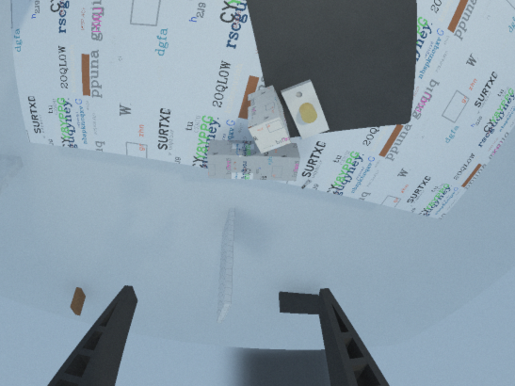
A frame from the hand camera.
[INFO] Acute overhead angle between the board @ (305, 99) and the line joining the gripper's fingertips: 64 degrees
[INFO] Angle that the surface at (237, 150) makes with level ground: 90 degrees
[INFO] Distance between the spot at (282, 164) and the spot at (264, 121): 15cm
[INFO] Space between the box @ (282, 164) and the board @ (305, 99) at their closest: 2cm
